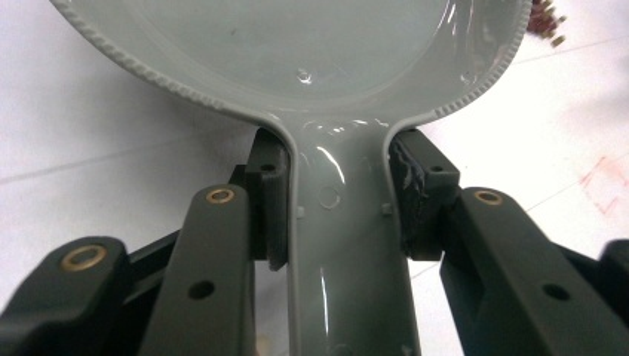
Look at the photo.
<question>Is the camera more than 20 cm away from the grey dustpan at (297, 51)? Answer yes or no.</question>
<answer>No</answer>
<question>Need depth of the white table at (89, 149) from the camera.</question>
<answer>About 12.0 cm</answer>
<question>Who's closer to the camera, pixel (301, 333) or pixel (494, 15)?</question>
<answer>Pixel (301, 333)</answer>
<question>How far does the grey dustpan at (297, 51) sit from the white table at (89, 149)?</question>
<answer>About 8.6 cm</answer>
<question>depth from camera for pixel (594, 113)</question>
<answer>About 24.0 cm</answer>
